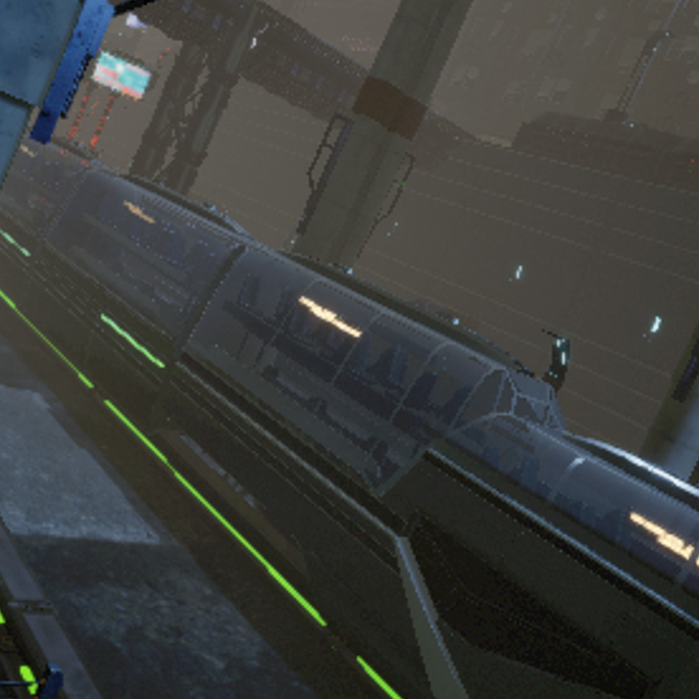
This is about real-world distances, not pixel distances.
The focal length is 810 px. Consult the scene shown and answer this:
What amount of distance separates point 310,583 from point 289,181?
31252 millimetres

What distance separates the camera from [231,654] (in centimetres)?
1369

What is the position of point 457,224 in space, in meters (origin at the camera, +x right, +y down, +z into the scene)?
(4.31, -5.58, 36.19)

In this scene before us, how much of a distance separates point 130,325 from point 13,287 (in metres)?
7.19

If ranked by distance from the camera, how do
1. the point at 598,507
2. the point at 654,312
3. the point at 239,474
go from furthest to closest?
the point at 654,312 → the point at 239,474 → the point at 598,507

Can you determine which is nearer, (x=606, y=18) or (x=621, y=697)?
(x=621, y=697)

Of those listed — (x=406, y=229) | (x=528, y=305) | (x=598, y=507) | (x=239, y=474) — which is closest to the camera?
(x=598, y=507)

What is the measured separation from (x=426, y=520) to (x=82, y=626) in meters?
5.46

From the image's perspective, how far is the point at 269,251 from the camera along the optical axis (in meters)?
42.9

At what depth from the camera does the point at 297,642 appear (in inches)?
600

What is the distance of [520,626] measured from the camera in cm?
1233

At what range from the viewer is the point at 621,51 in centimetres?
4553

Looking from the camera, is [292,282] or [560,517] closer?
[560,517]

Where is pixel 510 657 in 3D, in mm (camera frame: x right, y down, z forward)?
(1975, 4042, 12369)

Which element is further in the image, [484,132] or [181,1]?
[484,132]

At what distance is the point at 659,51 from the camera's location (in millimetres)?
42637

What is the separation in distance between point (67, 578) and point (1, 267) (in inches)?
594

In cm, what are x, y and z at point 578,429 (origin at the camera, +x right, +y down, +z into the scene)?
(754, 249, 3132)

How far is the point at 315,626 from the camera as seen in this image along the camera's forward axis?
1573 cm

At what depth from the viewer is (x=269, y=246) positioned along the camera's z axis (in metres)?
43.0

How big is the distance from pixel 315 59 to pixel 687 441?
1937cm

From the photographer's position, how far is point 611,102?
4548 cm

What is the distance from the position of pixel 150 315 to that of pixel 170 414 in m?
3.54
